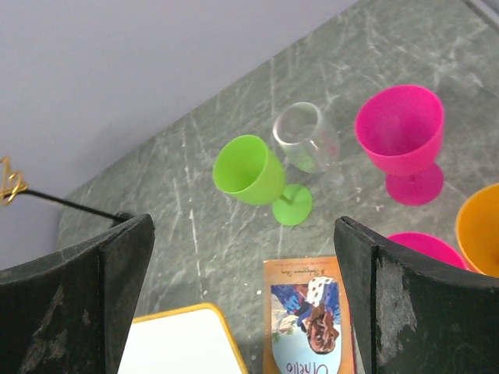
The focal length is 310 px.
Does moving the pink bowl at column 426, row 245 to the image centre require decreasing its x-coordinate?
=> Yes
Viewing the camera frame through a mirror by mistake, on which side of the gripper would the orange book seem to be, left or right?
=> Left
